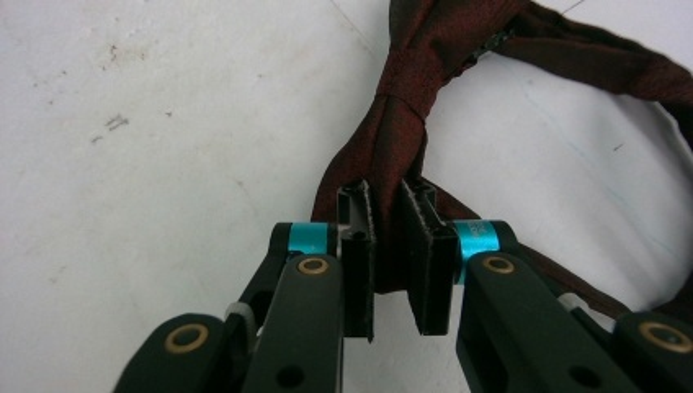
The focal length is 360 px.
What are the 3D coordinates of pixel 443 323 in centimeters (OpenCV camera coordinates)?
(2.2, 2.9, 8.0)

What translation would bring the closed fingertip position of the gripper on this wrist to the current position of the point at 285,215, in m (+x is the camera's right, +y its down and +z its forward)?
(-0.030, 0.000, 0.013)

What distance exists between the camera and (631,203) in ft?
0.394

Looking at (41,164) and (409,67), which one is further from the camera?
(41,164)

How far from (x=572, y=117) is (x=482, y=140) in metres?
0.035

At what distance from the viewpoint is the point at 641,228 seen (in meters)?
0.118

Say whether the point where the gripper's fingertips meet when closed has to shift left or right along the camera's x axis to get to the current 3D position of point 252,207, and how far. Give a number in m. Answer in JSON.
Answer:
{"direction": "left", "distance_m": 0.042}

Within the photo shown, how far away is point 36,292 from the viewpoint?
0.123 m

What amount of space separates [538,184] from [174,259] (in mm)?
130

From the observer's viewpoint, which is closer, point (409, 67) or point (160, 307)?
point (409, 67)

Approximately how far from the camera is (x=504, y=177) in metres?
0.125

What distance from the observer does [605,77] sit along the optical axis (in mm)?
126

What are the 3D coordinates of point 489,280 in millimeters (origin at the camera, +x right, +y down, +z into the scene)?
(25, 15, 61)

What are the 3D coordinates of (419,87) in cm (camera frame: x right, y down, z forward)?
(2.0, -2.9, 9.5)

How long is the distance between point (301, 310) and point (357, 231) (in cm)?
2.4

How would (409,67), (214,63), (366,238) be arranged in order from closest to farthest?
(366,238) < (409,67) < (214,63)

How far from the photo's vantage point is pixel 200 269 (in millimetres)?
122

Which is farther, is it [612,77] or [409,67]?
[612,77]

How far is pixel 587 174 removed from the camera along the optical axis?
0.405ft

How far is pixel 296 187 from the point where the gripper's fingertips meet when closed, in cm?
3.2

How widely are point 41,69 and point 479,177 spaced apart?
0.597 feet

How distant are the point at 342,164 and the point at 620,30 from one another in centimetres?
12.8

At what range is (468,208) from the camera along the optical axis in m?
0.121

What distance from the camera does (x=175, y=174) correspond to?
0.132 meters

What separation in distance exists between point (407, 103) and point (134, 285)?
0.108m

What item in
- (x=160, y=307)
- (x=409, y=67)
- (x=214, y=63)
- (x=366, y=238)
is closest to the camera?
(x=366, y=238)

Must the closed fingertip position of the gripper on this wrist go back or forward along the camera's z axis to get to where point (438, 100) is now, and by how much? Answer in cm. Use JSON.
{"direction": "forward", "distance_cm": 2.2}
